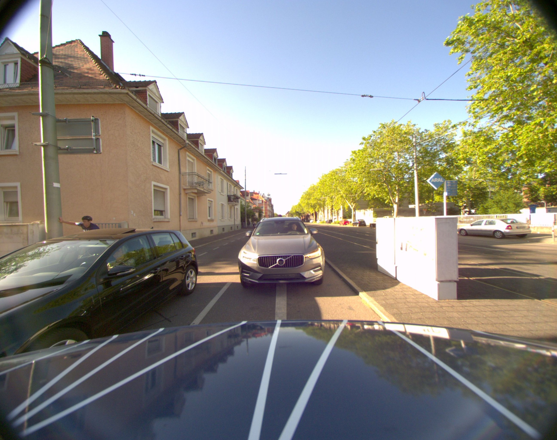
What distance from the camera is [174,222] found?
1324cm

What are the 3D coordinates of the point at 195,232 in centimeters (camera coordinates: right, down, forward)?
(-703, 85, 1642)

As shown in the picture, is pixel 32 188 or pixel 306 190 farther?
pixel 306 190

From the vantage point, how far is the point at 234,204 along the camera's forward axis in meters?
27.2

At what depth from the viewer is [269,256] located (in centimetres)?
401

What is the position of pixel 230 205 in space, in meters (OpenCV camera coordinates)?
(-6.81, -2.32, 27.21)

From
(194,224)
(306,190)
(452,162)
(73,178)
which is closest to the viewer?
(73,178)

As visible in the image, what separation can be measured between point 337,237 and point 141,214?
512 inches

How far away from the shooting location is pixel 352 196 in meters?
51.3

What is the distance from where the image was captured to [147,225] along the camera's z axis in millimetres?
10639

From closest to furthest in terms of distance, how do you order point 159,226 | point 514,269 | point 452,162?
point 514,269
point 159,226
point 452,162

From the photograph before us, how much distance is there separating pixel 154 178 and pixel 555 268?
16547 mm

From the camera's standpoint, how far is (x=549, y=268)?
549 centimetres

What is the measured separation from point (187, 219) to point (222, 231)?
28.5 ft

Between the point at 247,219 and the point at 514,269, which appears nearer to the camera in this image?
the point at 514,269

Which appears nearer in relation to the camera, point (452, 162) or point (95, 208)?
point (95, 208)

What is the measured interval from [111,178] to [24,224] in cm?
472

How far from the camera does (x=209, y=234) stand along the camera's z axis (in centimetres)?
1944

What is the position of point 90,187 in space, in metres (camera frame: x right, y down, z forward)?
(-8.90, -1.64, 9.20)

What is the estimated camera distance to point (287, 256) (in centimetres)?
398

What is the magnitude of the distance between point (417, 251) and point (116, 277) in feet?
16.6

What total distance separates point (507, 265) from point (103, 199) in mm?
15759

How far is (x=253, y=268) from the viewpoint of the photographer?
3868 millimetres
